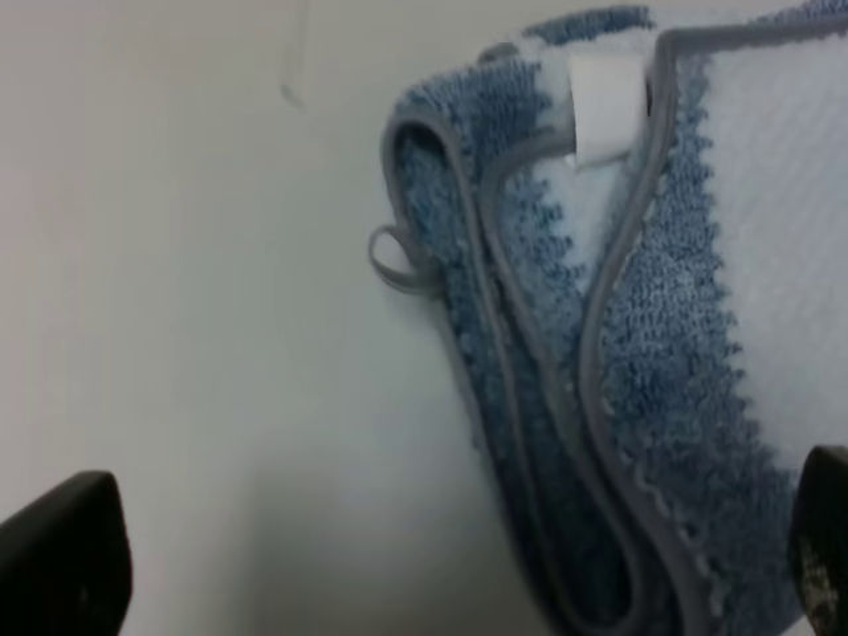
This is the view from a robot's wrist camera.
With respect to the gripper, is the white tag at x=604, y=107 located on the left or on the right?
With the gripper as reference, the white tag at x=604, y=107 sits to the right.
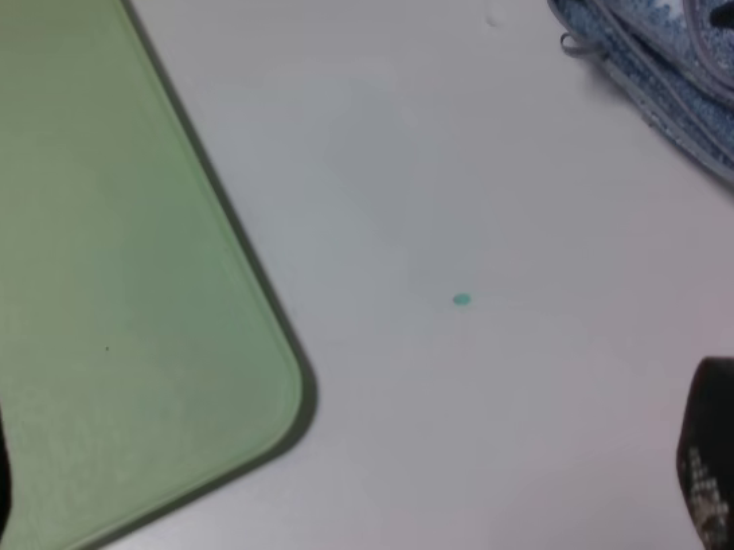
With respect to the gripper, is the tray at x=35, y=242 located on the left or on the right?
With the gripper as reference, the tray at x=35, y=242 sits to the left.
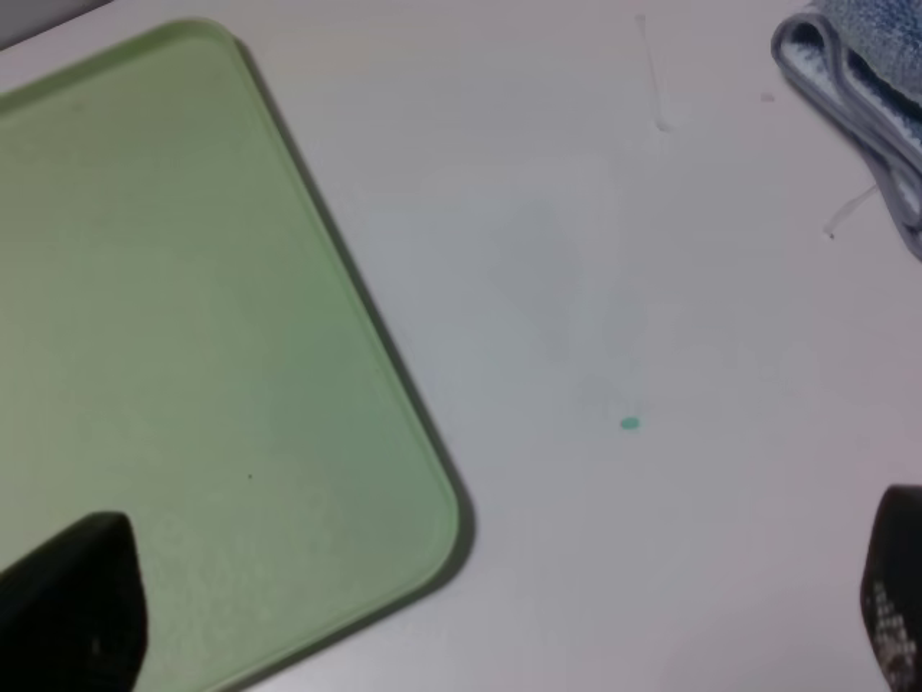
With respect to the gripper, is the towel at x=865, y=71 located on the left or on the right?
With the gripper as reference, the towel at x=865, y=71 sits to the right.
